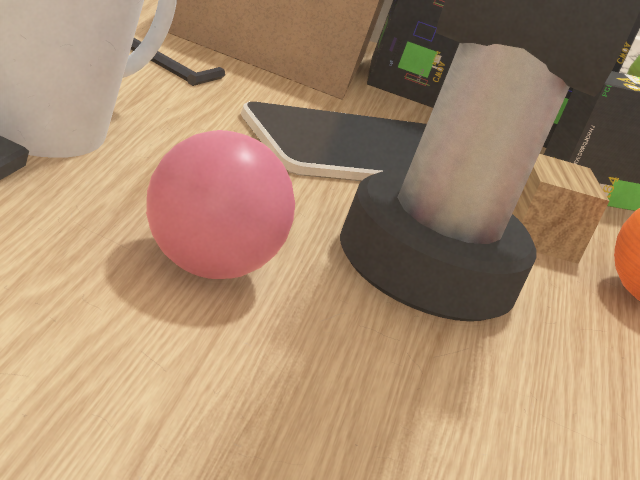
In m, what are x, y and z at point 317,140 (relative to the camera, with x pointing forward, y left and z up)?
(0.737, 0.001, 0.058)

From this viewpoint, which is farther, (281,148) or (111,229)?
(281,148)

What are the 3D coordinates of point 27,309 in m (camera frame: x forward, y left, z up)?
(0.506, 0.117, -0.028)

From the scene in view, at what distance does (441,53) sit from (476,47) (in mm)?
281

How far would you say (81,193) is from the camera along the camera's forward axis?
0.605m

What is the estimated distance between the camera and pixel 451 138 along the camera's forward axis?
598 mm

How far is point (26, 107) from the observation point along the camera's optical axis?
1.994ft

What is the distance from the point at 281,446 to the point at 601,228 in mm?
369

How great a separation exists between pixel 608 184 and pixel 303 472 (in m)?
0.410

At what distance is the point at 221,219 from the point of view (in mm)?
534

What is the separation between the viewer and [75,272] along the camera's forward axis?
1.778ft

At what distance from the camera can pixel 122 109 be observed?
2.312 feet

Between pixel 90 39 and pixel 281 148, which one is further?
pixel 281 148

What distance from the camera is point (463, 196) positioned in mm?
604

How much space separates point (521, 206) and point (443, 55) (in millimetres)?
181

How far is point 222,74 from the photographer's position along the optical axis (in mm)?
790

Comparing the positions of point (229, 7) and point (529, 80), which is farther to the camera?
point (229, 7)
